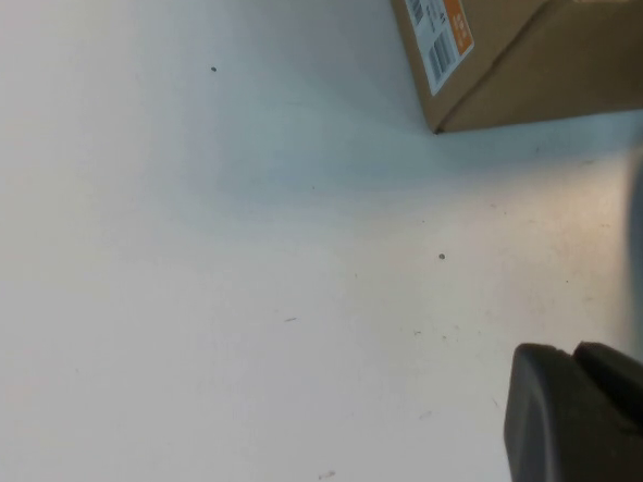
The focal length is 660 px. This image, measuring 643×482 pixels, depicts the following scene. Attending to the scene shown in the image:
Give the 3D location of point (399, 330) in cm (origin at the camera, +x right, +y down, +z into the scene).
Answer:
(4.0, 4.6, 33.7)

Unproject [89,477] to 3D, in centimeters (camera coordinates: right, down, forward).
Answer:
(-9.9, 10.1, 28.0)

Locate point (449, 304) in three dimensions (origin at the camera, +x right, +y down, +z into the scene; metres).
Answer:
(0.068, 0.034, 0.350)

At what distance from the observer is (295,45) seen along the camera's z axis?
37.3cm

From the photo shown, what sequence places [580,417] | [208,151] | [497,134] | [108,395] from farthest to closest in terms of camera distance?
[497,134] > [208,151] > [108,395] > [580,417]

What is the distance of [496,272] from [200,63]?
19.5 cm

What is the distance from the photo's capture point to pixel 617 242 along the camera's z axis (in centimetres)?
39.3

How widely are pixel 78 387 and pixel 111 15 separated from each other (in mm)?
191

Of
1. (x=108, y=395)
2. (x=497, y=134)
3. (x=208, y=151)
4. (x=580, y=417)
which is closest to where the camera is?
(x=580, y=417)

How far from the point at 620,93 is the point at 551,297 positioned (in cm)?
12.9

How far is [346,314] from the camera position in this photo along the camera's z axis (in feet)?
1.089

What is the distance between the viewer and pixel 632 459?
0.074 m

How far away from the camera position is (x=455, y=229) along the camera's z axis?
36.5 cm

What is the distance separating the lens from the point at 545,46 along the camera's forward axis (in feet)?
1.008

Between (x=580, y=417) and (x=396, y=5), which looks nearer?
(x=580, y=417)

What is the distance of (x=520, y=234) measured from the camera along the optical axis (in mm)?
376

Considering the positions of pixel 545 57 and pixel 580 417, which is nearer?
pixel 580 417

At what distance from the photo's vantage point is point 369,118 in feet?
1.219

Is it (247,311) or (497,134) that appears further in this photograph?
(497,134)

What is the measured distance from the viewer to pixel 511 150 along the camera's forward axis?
15.43 inches

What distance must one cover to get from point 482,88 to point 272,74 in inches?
4.40

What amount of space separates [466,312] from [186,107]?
0.182m

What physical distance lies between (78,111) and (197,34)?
0.253 feet
